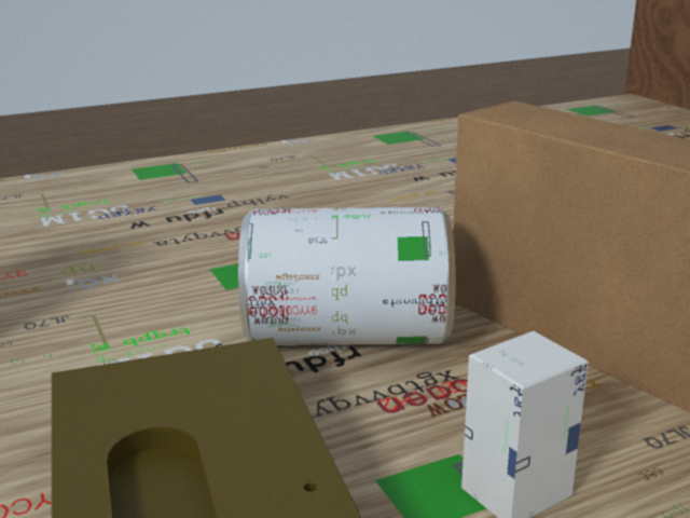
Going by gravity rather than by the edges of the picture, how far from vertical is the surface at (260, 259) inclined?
about 39°
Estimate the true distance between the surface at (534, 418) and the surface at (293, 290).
about 6.0 inches
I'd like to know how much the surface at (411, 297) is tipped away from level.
about 82°
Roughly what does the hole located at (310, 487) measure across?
about 0.2 inches
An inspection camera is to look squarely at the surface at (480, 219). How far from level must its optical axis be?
about 0°
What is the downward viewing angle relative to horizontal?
about 24°
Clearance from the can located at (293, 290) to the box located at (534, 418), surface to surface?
about 3.2 inches
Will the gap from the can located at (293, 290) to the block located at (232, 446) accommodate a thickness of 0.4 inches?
yes
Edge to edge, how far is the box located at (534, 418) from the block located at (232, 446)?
about 2.2 inches
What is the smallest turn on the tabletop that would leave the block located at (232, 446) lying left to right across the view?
about 72°
